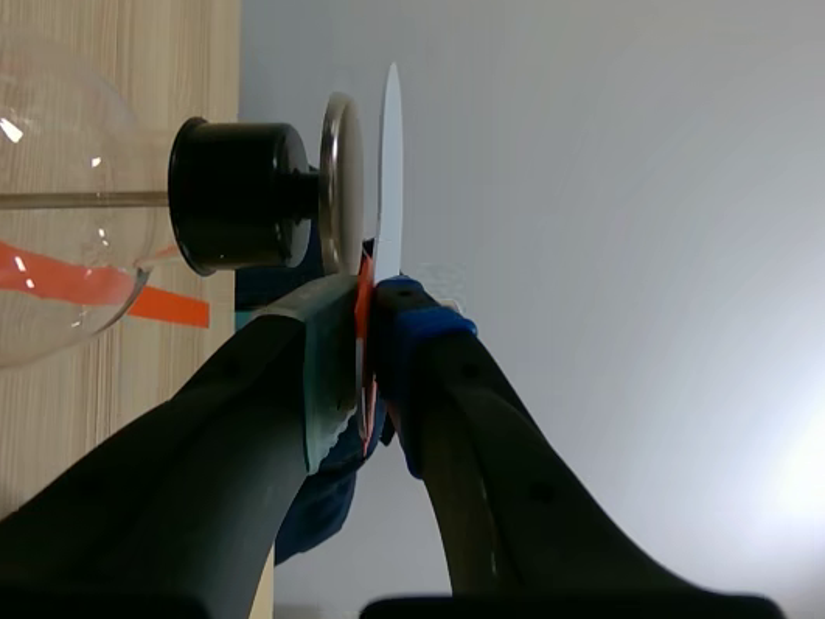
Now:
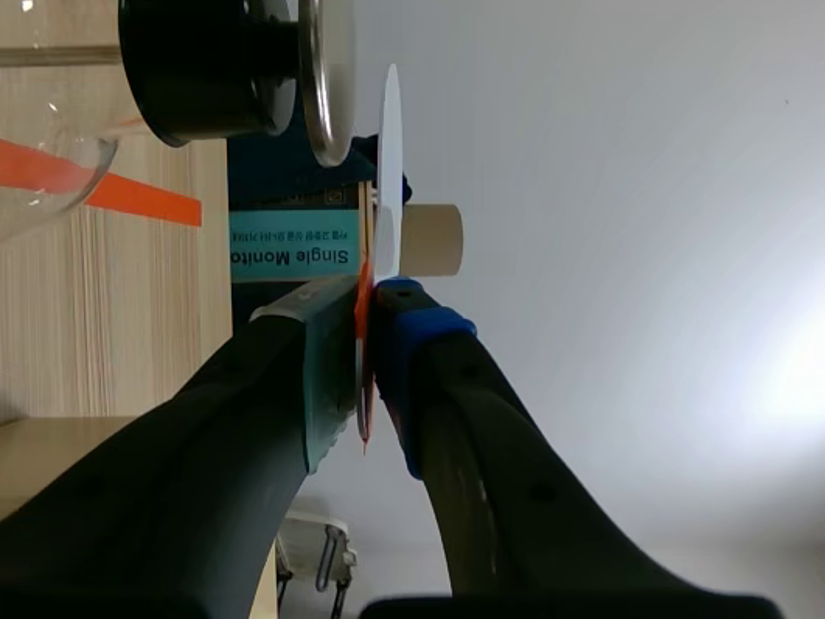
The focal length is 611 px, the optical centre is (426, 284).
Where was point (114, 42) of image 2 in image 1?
[162, 189]
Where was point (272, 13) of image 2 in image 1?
[295, 166]
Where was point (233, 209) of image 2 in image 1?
[240, 311]
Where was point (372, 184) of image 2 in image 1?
hidden
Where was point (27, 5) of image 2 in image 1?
[95, 162]
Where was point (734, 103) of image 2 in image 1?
[717, 205]
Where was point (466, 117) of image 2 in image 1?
[463, 218]
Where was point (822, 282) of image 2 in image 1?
[818, 376]
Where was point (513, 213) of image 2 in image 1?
[509, 310]
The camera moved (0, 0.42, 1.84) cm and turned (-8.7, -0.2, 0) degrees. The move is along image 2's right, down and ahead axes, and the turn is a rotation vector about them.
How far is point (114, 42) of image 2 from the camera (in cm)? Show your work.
Same point in image 1: (162, 189)
Lens distortion: small
With the camera's turn undone = (162, 189) rotated by (8.7, 0.2, 0) degrees = (155, 91)
Shift in y = 91 − 42 = 49 px
Pixels from centre = 91 − 284 = -193 px
Depth = (focal length × move down − pixels from centre × move ahead) ÷ shift = (611 × 0.42 − (-193) × 1.84) ÷ 49 = (256.62 − (-355.12)) ÷ 49 = 611.74 ÷ 49 = 12.5 cm
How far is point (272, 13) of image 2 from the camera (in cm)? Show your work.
Same point in image 1: (295, 166)
Lens distortion: small
With the camera's turn undone = (295, 166) rotated by (8.7, 0.2, 0) degrees = (292, 66)
Shift in y = 66 − 13 = 53 px
Pixels from centre = 66 − 284 = -218 px
Depth = (focal length × move down − pixels from centre × move ahead) ÷ shift = (611 × 0.42 − (-218) × 1.84) ÷ 53 = (256.62 − (-401.12)) ÷ 53 = 657.74 ÷ 53 = 12.4 cm
